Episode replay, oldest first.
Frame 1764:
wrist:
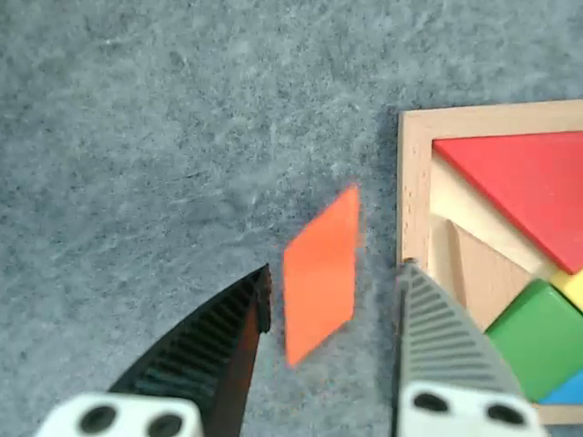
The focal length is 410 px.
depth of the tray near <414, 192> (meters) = 0.139
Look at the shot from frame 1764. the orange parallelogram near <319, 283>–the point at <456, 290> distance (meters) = 0.050
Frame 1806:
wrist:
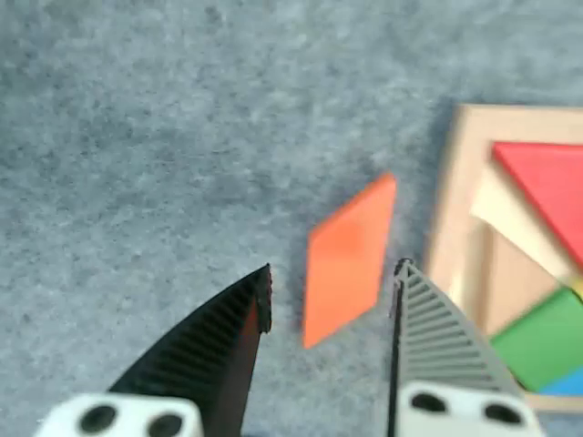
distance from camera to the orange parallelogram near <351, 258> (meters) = 0.142
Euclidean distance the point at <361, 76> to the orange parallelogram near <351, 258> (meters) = 0.059
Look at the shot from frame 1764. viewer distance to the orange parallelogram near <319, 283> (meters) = 0.154
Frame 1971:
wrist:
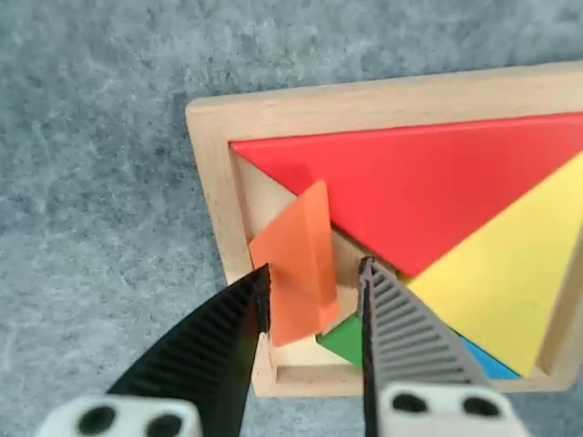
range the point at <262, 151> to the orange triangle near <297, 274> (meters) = 0.039
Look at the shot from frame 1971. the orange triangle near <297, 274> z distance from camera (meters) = 0.122
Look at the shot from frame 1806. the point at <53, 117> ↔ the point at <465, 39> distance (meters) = 0.128
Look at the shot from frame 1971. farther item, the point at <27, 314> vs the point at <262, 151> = point at <27, 314>
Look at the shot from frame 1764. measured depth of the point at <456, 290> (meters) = 0.150
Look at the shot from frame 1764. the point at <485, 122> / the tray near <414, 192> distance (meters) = 0.031
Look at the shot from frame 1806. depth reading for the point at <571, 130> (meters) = 0.120
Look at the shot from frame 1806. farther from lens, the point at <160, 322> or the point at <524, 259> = point at <160, 322>
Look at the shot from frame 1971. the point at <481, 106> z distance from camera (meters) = 0.096
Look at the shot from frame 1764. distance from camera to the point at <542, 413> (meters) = 0.157
